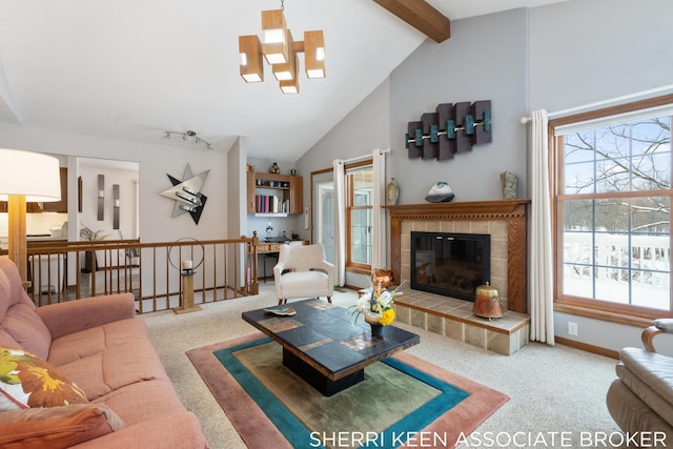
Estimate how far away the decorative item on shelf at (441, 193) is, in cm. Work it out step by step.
Edges: (425, 195), (455, 195)
Physical size ~ 35.8 cm
Apparent size = 455 - 425 = 30 px
Focal length ~ 300 px
Depth = focal length * physical size / apparent size = 300 * 35.8 / 30 = 358.0 cm
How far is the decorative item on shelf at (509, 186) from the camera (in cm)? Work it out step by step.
Edges: (507, 170), (510, 199)
Physical size ~ 29.6 cm
Apparent size = sqrt((510 - 507)**2 + (199 - 170)**2) = 29 px
Depth = focal length * physical size / apparent size = 300 * 29.6 / 29 = 306.2 cm
